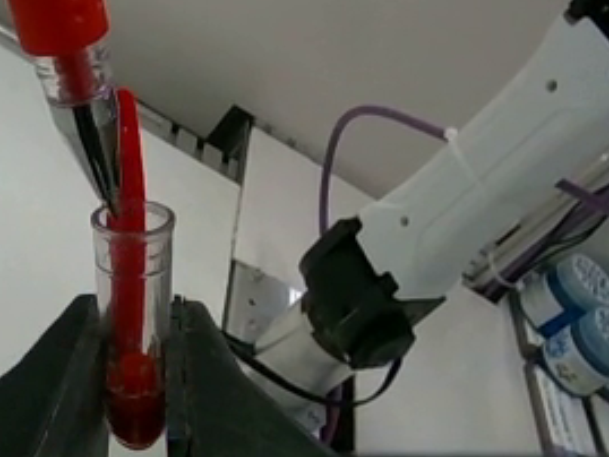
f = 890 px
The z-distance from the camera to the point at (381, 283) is 57 cm.
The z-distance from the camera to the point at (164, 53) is 87 cm.
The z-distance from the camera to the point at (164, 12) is 84 cm.
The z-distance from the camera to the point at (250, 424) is 9 cm.
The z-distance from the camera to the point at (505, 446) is 83 cm.
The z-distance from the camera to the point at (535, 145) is 50 cm.
